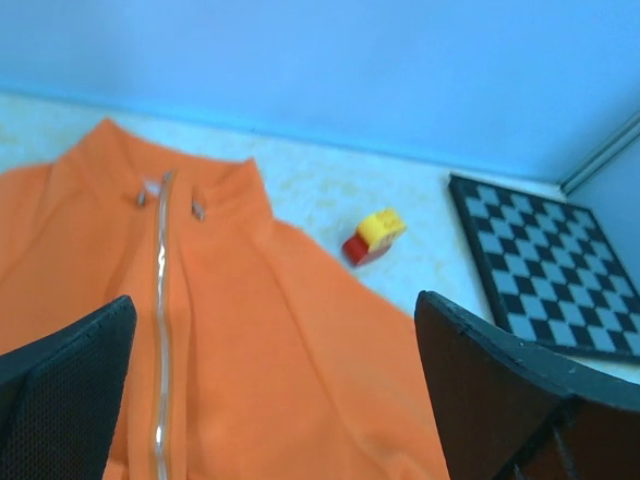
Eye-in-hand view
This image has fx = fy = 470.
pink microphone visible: No
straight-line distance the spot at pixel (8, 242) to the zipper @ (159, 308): 17 centimetres
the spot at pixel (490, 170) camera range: 94 centimetres
